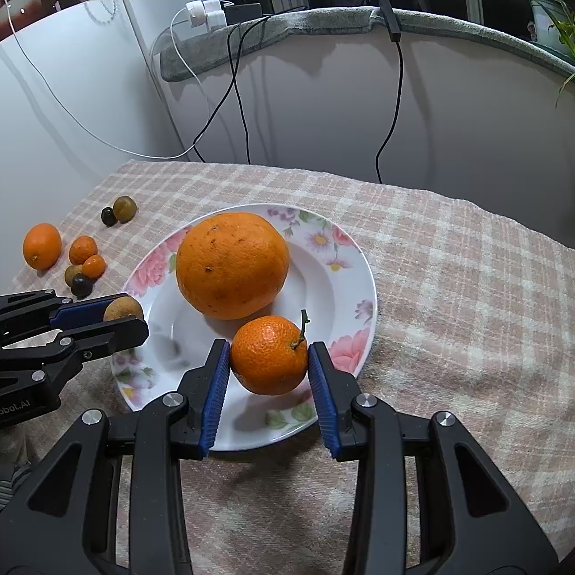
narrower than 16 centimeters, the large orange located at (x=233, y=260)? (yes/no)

yes

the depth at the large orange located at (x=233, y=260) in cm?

Maybe 14.8 centimeters.

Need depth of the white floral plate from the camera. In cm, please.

About 17.4 centimeters from the camera.

